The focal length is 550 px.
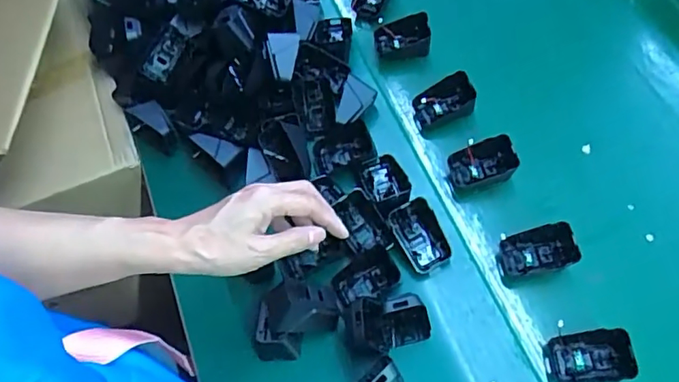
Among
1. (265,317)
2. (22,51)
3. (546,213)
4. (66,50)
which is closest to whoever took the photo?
(265,317)

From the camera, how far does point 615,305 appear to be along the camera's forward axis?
54.1 cm

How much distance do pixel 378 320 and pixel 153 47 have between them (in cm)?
43.4

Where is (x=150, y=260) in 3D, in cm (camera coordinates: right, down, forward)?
(-13.7, 5.0, 39.7)

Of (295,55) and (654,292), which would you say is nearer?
(654,292)

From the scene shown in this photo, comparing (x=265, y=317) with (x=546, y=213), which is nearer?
(x=265, y=317)

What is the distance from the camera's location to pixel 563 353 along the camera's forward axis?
51.4 cm

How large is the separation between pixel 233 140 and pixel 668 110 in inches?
19.92

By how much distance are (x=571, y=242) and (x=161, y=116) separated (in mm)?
469

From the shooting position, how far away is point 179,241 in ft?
1.332

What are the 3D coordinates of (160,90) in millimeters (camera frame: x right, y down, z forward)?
(-223, -125, 681)

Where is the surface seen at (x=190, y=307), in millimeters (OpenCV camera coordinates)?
(-145, 114, 534)

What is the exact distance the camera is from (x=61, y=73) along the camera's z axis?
0.749m

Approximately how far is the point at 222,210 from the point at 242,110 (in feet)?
0.840

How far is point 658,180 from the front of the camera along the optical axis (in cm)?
59.0

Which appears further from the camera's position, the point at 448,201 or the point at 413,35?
the point at 413,35

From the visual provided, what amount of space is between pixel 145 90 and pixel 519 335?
522 millimetres

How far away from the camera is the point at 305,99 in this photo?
24.90 inches

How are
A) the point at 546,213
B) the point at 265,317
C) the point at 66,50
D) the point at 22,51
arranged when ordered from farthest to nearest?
the point at 66,50 > the point at 22,51 > the point at 546,213 > the point at 265,317

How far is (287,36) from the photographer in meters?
0.651

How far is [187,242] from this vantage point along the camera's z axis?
1.338 feet

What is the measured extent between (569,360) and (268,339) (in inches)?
11.11

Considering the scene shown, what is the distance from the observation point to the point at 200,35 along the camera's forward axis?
67.8 cm
